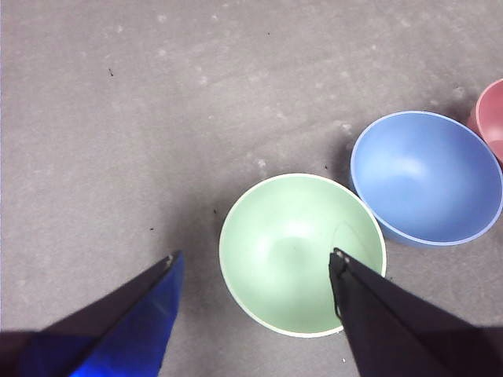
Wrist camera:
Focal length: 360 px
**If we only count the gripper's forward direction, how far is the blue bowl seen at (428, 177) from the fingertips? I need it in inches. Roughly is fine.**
The blue bowl seen at (428, 177): 11 inches.

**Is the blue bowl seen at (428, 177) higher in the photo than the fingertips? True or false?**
True.

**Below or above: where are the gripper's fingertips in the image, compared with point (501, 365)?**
The gripper's fingertips appear above point (501, 365) in the image.

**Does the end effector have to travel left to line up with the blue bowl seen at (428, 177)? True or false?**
False

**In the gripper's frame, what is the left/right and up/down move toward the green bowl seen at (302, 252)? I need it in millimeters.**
Aligning the claw with the green bowl seen at (302, 252) in the gripper frame takes 50 millimeters right and 131 millimeters down.

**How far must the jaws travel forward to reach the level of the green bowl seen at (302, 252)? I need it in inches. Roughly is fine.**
The green bowl seen at (302, 252) is 9 inches ahead.

